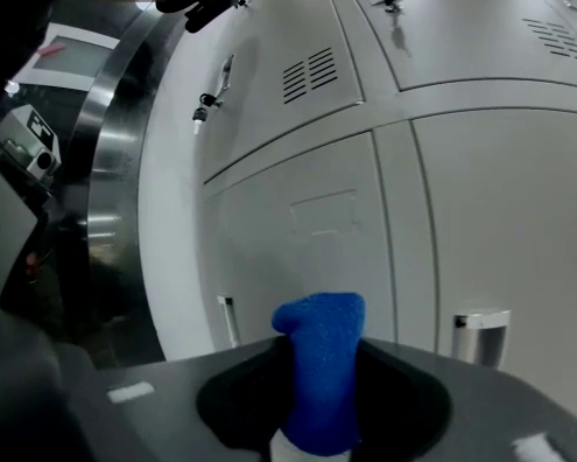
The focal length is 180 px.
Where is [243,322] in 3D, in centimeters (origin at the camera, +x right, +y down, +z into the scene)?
(-6.4, 12.0, 21.8)

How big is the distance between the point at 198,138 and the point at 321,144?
0.286 m

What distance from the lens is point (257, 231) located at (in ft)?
0.648

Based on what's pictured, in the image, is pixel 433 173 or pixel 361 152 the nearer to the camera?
pixel 433 173

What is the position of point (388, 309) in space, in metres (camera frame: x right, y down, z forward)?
(0.072, 0.057, 0.107)

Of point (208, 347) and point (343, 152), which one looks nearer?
point (343, 152)

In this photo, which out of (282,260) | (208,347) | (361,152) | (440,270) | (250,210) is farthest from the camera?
(208,347)

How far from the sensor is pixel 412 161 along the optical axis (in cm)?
10.2

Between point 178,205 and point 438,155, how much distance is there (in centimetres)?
37.1

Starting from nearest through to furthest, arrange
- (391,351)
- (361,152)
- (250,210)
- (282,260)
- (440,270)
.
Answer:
(391,351) → (440,270) → (361,152) → (282,260) → (250,210)

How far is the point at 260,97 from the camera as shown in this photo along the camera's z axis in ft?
0.689

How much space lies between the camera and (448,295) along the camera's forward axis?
3.21 inches

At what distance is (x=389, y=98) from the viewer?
112 millimetres

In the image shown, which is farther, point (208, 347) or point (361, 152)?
point (208, 347)

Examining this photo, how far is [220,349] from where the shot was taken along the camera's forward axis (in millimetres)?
268

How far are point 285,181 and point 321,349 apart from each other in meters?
0.149

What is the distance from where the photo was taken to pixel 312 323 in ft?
0.249

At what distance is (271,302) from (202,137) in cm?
31.8

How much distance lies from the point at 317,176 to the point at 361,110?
0.069m

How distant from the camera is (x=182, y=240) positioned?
30.5 cm

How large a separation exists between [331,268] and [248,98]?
10.02 inches

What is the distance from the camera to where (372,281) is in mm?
117

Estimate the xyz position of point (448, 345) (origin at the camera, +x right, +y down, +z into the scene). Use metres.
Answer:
(0.109, 0.079, 0.075)
